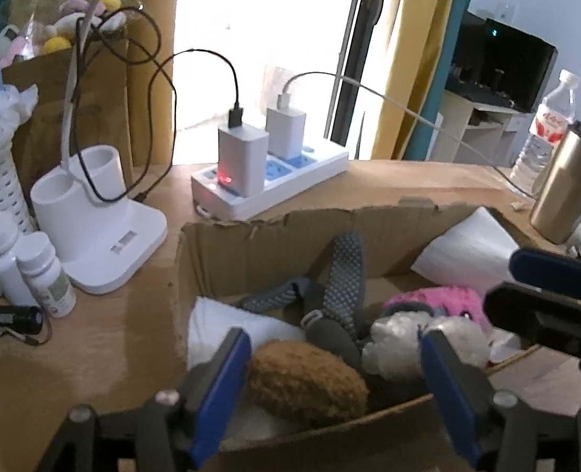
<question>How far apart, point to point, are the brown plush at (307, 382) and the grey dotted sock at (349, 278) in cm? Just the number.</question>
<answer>9.5</answer>
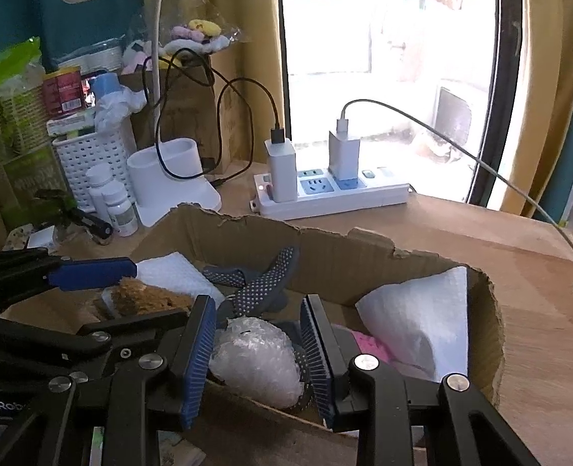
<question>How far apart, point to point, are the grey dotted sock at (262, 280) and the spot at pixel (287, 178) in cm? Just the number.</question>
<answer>13.1</answer>
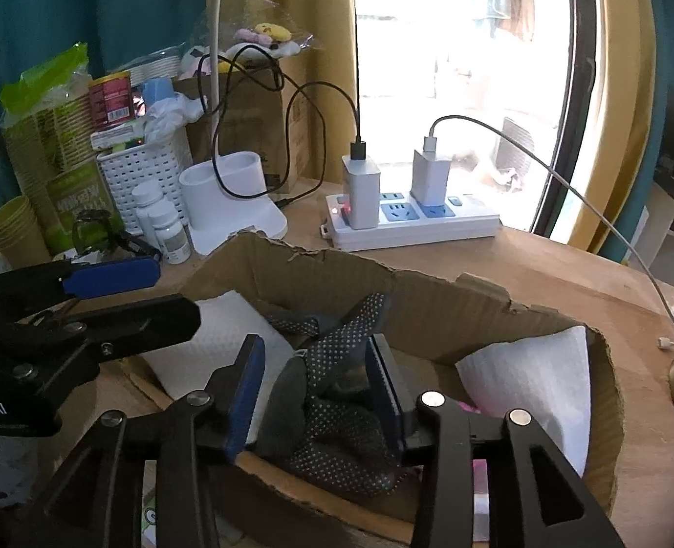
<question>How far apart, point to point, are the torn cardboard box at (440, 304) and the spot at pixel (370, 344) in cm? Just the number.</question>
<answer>7.3</answer>
